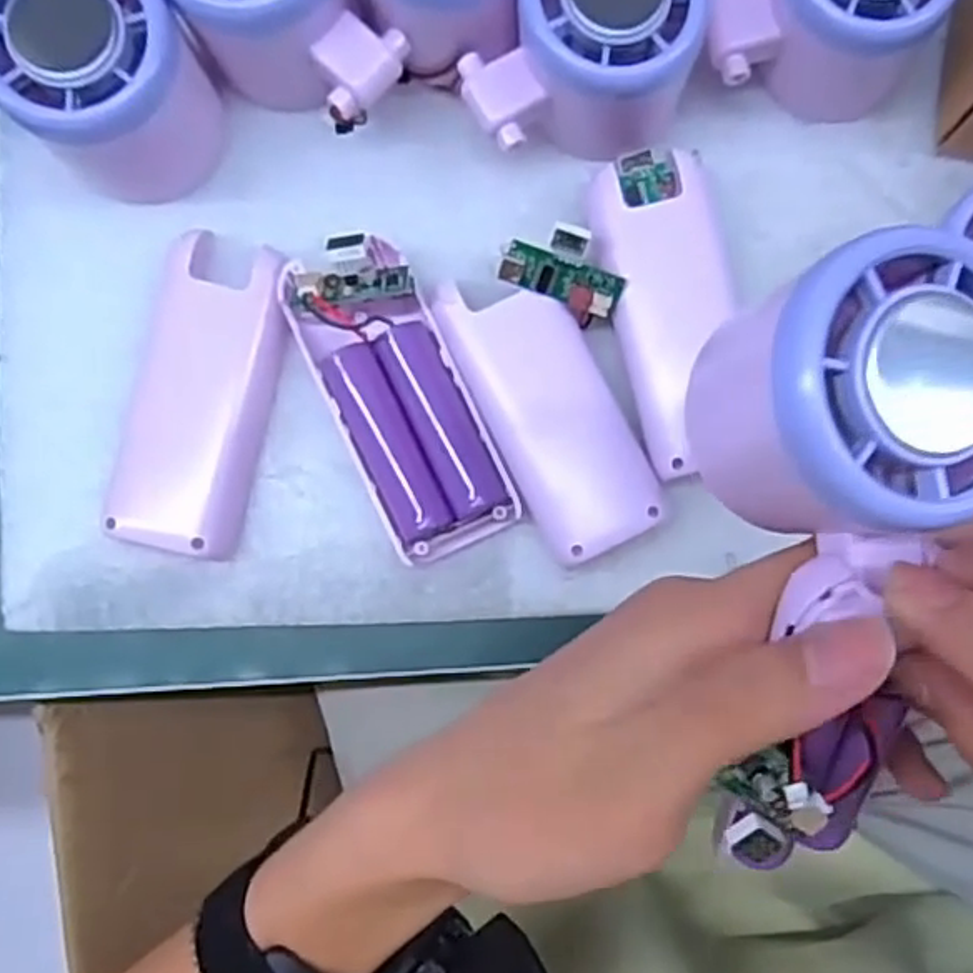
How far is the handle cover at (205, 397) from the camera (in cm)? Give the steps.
Opposite edges: (261, 249), (184, 556)
True size ≈ 10.5 cm
Apparent size = sqrt((261 - 184)^2 + (556 - 249)^2) = 317 px
Focal length ≈ 950 px
Depth = focal length * true size / apparent size = 950 * 10.5 / 317 = 31.5 cm
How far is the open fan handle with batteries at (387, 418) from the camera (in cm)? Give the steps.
Opposite edges: (328, 241), (472, 544)
True size ≈ 11.0 cm
Apparent size = sqrt((472 - 328)^2 + (544 - 241)^2) = 335 px
Depth = focal length * true size / apparent size = 950 * 11.0 / 335 = 31.2 cm
